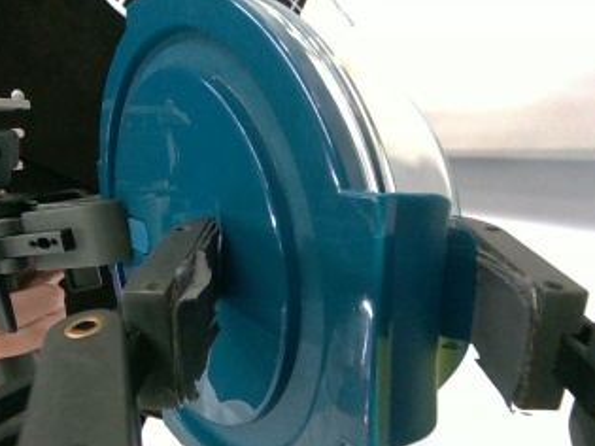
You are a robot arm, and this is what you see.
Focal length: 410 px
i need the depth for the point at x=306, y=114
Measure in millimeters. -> 73 millimeters.
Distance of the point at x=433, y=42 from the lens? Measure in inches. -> 13.7 inches.
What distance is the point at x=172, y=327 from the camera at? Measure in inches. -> 2.7 inches.
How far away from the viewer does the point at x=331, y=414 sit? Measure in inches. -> 3.2 inches.
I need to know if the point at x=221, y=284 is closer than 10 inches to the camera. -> Yes.
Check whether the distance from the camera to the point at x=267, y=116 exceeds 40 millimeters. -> Yes.
